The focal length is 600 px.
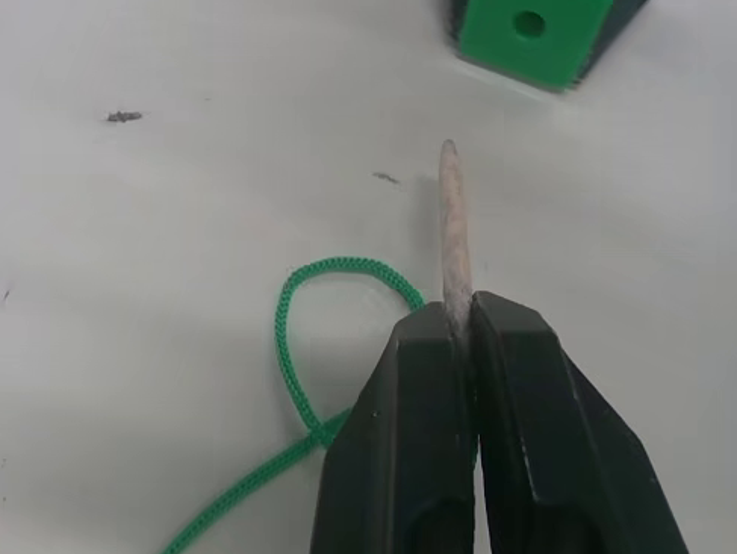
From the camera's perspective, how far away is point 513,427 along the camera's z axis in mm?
63

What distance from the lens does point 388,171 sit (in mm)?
137

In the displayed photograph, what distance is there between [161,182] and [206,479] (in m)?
0.064

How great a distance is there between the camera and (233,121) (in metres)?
0.141

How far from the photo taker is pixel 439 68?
0.486ft

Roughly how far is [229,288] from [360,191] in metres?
0.036

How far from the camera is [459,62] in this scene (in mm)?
149

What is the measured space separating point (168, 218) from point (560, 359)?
0.093 metres

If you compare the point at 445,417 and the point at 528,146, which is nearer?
the point at 445,417

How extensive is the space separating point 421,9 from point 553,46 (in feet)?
0.132

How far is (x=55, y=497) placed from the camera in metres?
0.111

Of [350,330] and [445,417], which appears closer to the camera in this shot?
[445,417]

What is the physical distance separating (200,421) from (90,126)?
74 mm

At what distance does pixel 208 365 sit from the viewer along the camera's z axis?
120mm

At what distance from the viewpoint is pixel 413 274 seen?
128 mm

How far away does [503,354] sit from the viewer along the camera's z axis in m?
0.072

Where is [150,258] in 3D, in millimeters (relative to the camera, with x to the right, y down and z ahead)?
(-45, -4, 128)

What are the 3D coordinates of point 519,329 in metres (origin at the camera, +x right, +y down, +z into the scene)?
(0.020, 0.007, 0.076)

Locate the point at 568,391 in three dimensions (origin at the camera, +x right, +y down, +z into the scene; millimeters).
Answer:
(23, 13, 67)

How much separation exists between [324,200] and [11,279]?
0.066 m
